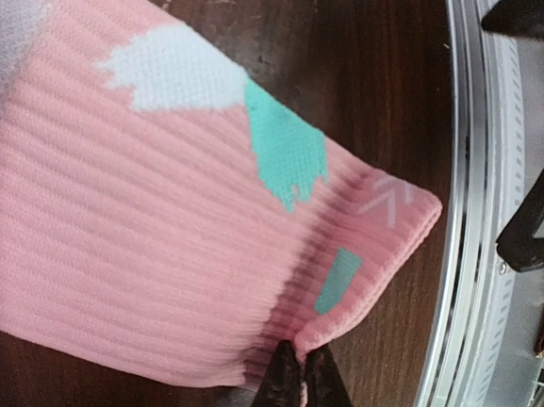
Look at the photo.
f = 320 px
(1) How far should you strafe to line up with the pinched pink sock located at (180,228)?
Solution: 3.0 centimeters to the left
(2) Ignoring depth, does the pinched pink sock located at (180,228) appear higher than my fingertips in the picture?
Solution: yes
